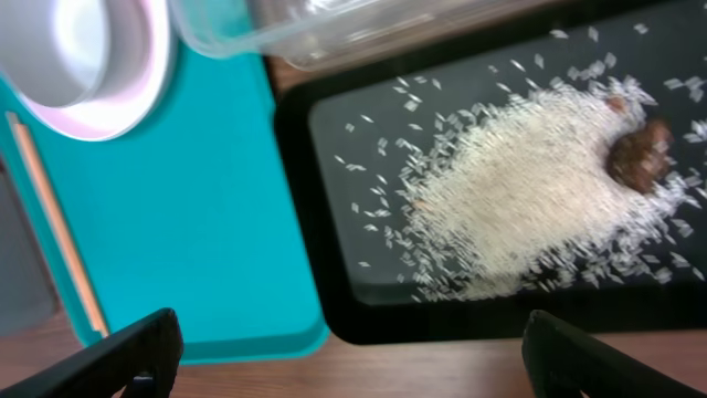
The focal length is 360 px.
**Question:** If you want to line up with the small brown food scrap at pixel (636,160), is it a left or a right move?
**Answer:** The small brown food scrap at pixel (636,160) is positioned to the gripper's right.

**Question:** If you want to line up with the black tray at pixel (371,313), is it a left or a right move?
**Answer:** The black tray at pixel (371,313) is positioned to the gripper's right.

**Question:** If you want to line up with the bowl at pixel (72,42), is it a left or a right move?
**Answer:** The bowl at pixel (72,42) is positioned to the gripper's left.

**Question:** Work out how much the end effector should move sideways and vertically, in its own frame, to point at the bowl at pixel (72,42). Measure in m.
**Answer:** To center the bowl at pixel (72,42) on the tool axis, the gripper moves 0.243 m left and 0.066 m up.

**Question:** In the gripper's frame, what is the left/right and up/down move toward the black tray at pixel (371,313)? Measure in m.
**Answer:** To center the black tray at pixel (371,313) on the tool axis, the gripper moves 0.016 m right and 0.130 m down.

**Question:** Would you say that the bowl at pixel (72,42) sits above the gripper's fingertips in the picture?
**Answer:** Yes.

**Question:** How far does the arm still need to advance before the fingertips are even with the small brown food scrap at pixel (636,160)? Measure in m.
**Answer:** The fingertips would draw even with the small brown food scrap at pixel (636,160) after a forward move of 0.114 m.

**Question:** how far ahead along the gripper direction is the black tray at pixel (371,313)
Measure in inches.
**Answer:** The approach depth from the fingertips to the black tray at pixel (371,313) is about 5.8 in.

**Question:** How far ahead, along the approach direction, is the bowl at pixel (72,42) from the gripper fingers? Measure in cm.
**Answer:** In the gripper's forward direction, the gap from the tips to the bowl at pixel (72,42) measures 26.3 cm.

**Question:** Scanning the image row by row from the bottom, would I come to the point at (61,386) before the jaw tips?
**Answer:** Yes.

